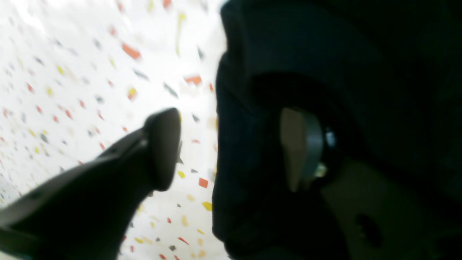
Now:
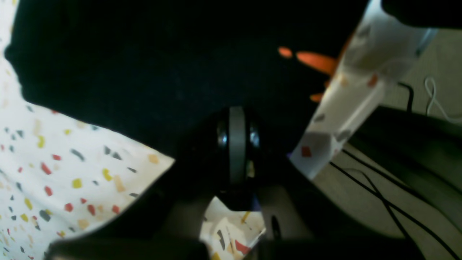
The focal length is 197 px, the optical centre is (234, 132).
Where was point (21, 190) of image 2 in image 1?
out of view
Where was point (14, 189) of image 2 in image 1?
out of view
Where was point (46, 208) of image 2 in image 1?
out of view
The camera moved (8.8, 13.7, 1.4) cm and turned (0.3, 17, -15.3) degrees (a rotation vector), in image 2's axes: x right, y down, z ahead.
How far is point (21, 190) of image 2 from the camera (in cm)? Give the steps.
Match in image 1: out of view, so can't triangulate
Estimated depth ≈ 19.0 cm
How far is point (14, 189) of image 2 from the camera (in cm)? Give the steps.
Match in image 1: out of view, so can't triangulate
Estimated depth ≈ 19.1 cm
